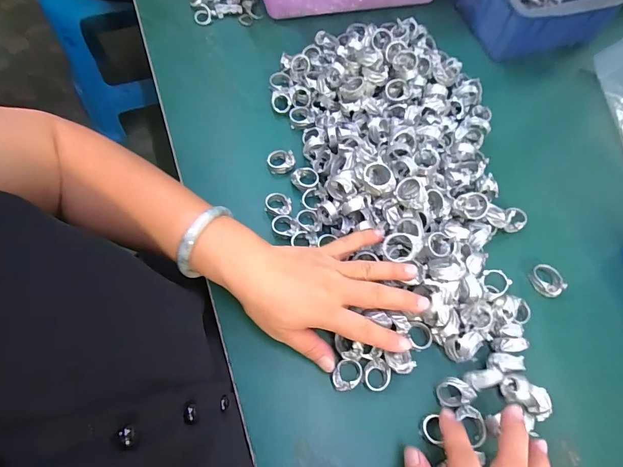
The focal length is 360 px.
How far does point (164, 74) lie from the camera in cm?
45.1

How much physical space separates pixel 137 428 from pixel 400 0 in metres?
0.595

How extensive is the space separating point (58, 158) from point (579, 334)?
1.576ft

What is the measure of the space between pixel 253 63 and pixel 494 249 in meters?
0.355

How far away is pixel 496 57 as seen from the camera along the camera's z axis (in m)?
0.513

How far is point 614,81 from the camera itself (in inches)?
19.40

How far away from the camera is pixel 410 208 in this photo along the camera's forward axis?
32.7 centimetres

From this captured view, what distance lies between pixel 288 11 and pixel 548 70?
0.360 m

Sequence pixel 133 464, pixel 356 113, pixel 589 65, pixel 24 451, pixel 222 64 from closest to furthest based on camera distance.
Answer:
pixel 24 451, pixel 133 464, pixel 356 113, pixel 222 64, pixel 589 65

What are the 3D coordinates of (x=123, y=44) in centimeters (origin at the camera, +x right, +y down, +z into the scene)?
(-68.7, -68.3, 133.6)

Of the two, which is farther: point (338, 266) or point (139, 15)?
point (139, 15)

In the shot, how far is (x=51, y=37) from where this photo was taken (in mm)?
1421

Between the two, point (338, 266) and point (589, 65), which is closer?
point (338, 266)

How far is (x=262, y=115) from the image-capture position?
1.460ft

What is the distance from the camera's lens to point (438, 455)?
11.27 inches

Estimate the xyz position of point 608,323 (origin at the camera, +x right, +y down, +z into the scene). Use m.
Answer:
(0.290, 0.090, 0.355)

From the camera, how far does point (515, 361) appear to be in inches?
12.05

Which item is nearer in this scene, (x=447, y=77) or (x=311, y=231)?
(x=311, y=231)

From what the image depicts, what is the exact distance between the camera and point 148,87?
1102 mm

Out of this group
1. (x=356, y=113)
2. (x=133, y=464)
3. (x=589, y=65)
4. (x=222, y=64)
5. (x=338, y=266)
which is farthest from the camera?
(x=589, y=65)

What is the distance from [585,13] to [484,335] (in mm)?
432

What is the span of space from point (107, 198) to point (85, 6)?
907 mm

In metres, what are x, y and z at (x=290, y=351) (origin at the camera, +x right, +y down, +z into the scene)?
(-0.020, 0.109, 0.319)
